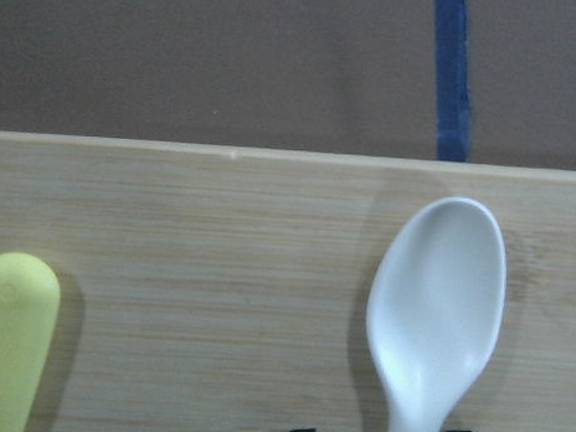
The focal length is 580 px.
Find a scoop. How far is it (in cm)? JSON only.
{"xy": [436, 297], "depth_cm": 14.4}
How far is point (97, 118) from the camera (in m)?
0.17
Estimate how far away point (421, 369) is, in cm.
14.2
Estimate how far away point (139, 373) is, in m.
0.15
